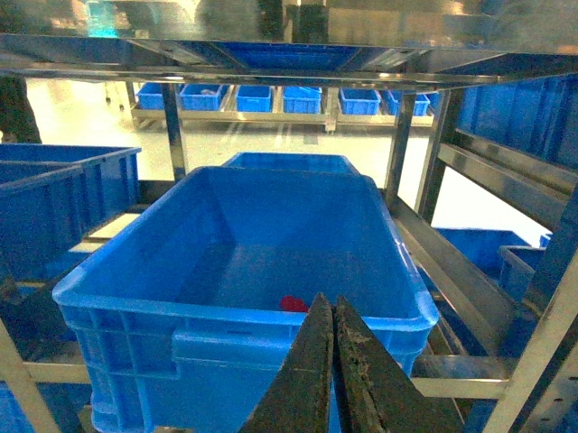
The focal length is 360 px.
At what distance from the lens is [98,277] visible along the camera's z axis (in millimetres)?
346

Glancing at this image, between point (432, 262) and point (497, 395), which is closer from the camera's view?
point (497, 395)

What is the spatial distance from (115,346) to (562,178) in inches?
27.71

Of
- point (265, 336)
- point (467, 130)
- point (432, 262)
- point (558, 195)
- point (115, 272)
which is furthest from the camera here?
point (467, 130)

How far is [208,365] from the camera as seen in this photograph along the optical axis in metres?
0.303

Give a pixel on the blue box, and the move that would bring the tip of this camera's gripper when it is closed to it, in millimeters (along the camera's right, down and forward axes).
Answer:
(135, 271), offset (-188, 29, 313)

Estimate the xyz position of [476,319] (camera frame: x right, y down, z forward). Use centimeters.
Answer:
(29.6, 15.1, 58.0)

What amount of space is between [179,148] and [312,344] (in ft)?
3.542

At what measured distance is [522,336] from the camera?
0.427 m

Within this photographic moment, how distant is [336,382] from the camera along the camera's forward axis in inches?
3.23

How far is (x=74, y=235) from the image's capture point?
0.771 m

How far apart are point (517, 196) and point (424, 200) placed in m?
0.364

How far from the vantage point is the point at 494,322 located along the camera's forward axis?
0.541 meters

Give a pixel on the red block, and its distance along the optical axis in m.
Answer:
(292,304), 0.516 m

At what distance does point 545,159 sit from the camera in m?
0.666

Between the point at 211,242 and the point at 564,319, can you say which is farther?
the point at 211,242

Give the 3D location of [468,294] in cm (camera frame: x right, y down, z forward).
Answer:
(31.1, 12.1, 63.8)

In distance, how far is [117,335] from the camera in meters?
0.300

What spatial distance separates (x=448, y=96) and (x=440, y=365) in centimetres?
75.6
